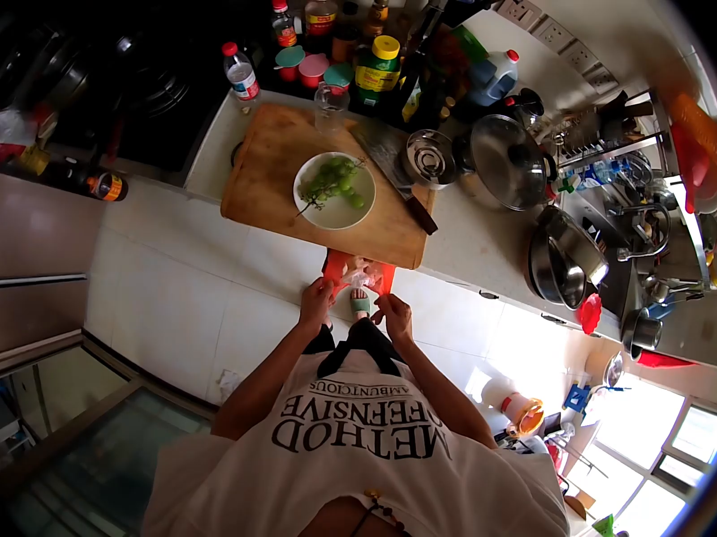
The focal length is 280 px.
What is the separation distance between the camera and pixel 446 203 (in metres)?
0.679

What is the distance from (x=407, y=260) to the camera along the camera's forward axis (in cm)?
63.6

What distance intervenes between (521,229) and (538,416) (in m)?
1.508

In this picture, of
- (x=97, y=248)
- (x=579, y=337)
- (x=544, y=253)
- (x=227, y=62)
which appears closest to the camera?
(x=227, y=62)

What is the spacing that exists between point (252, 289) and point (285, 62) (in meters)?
1.258

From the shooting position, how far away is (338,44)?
49.2 centimetres

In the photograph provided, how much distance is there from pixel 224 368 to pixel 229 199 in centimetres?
111.6

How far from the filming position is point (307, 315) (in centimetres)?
52.3

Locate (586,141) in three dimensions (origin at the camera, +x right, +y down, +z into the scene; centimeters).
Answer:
(62.5, -33.0, 48.7)

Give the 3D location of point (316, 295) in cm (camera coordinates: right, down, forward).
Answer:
(-8.3, 5.4, 54.5)

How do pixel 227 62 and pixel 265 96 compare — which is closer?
pixel 227 62

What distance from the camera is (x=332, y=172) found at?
1.908 ft

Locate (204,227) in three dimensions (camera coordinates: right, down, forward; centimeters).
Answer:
(-88.4, -23.4, 140.2)

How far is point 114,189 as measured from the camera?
1.097 meters

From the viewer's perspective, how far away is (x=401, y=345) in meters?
0.523

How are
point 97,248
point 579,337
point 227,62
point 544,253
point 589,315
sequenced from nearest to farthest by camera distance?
point 227,62, point 544,253, point 589,315, point 97,248, point 579,337

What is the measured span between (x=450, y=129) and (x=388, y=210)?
0.390m

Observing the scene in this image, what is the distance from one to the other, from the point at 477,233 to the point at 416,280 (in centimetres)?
85.2

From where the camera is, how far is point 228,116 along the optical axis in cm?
58.7

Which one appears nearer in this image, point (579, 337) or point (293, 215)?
point (293, 215)

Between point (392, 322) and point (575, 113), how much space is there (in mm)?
822

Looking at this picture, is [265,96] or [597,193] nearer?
[265,96]

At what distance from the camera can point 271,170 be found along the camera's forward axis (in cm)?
58.5
